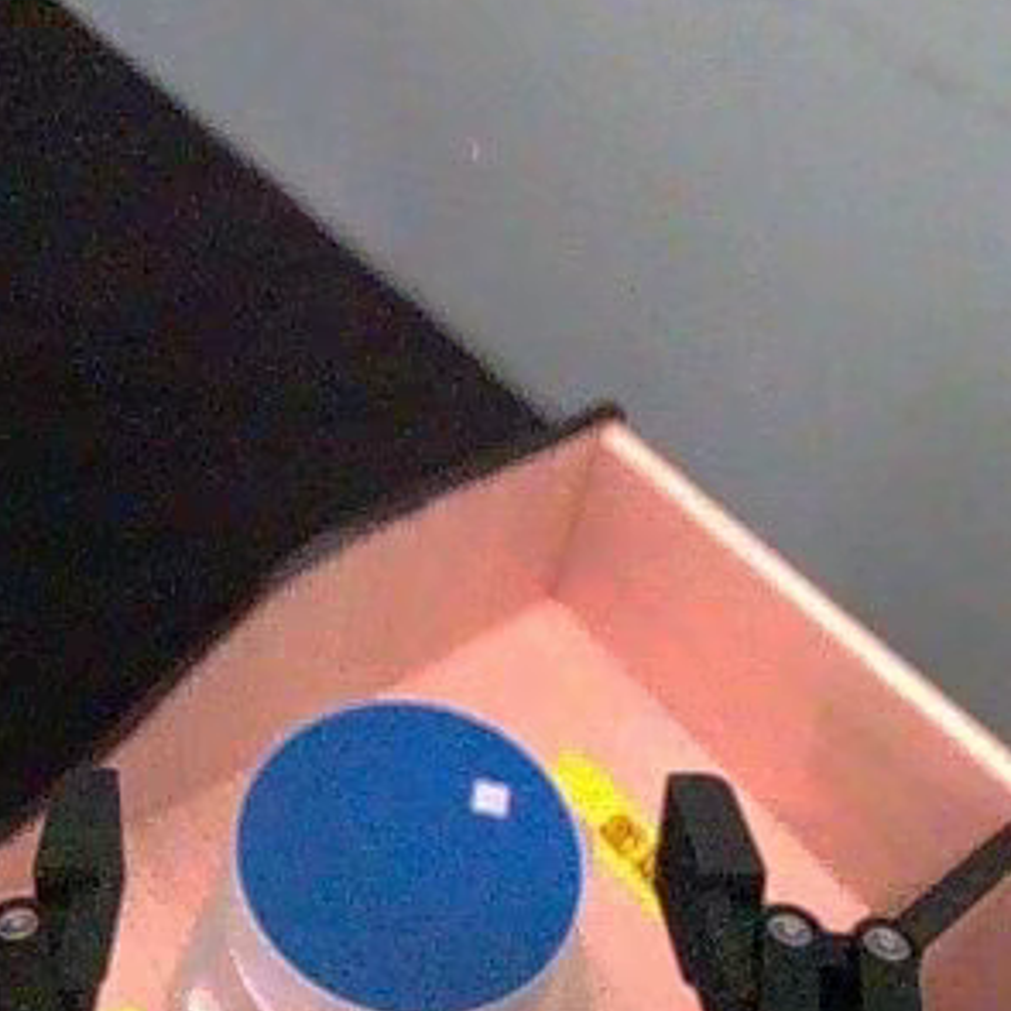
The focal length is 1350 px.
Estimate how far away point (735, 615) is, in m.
0.264
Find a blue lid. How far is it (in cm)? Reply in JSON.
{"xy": [412, 855], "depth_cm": 20.0}
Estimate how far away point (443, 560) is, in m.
0.273
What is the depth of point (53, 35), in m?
0.683
